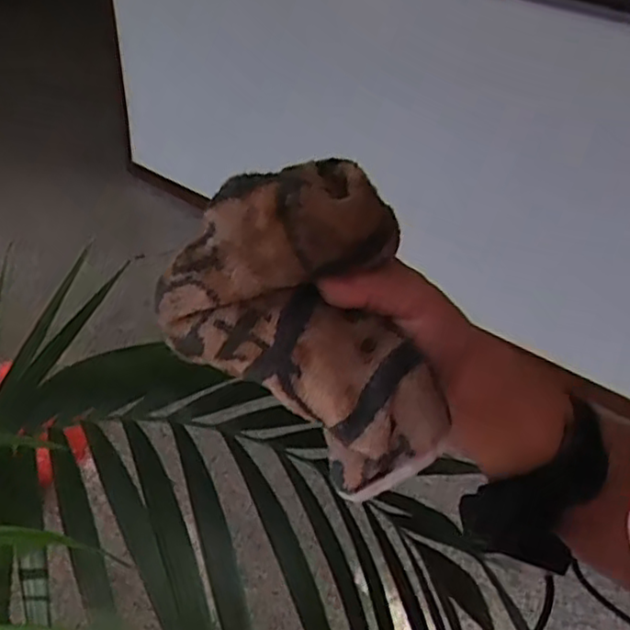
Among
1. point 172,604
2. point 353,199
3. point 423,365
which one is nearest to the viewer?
point 353,199

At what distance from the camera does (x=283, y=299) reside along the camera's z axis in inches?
11.36

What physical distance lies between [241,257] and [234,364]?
5.3cm

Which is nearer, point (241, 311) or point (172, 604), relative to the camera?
point (241, 311)

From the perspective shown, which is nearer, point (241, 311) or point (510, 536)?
point (241, 311)

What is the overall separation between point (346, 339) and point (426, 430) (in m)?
0.054

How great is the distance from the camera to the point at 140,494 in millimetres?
431

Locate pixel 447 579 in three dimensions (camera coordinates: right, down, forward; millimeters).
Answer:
(99, 197, 499)

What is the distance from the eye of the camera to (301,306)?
0.290 m

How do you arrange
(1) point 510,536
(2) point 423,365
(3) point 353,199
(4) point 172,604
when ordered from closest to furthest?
(3) point 353,199 → (2) point 423,365 → (1) point 510,536 → (4) point 172,604

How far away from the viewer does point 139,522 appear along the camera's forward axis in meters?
0.425

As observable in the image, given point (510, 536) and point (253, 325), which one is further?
point (510, 536)

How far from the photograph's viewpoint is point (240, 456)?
0.435 meters

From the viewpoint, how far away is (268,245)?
284 mm

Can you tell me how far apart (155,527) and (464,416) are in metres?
0.211

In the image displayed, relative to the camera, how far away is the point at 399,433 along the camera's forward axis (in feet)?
0.989

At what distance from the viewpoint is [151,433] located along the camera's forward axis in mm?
449

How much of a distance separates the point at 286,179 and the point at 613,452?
0.250m

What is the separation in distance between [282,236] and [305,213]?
0.015 metres

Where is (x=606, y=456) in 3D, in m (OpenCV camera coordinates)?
(0.166, 0.081, 0.381)

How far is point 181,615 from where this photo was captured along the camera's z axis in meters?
0.415

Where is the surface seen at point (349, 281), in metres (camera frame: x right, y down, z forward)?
(0.015, -0.015, 0.298)
